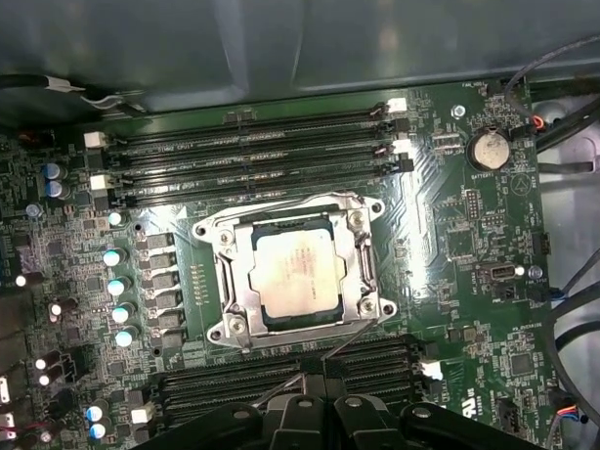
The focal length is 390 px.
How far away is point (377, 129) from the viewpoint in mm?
204

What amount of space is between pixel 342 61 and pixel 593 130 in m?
0.182

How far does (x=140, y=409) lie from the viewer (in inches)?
7.38

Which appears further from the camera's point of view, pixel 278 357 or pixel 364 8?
pixel 278 357

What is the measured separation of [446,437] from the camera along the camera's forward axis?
0.323ft

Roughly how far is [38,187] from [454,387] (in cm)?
25.2

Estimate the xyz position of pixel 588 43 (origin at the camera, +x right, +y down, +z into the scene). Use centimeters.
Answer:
(13.4, -8.4, 17.7)

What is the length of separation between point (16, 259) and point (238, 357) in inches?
4.98

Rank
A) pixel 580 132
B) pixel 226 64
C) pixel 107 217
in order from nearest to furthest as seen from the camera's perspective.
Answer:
pixel 226 64 < pixel 107 217 < pixel 580 132

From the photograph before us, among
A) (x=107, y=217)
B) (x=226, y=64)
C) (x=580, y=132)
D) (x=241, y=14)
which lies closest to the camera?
(x=241, y=14)

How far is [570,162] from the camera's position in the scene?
23.9cm

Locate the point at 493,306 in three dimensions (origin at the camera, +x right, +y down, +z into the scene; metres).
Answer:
(0.111, 0.047, 0.220)

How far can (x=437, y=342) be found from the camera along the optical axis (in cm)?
21.8

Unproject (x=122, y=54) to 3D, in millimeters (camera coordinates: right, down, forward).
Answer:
(-65, -62, 140)

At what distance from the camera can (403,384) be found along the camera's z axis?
0.691ft

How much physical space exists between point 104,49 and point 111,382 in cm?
16.4

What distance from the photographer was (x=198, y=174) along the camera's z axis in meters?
0.203

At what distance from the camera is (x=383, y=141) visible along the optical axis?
0.669 feet

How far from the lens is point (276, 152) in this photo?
0.674 feet

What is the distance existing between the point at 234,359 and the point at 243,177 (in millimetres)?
98

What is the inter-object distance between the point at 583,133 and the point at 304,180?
183 millimetres

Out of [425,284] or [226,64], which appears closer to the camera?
[226,64]
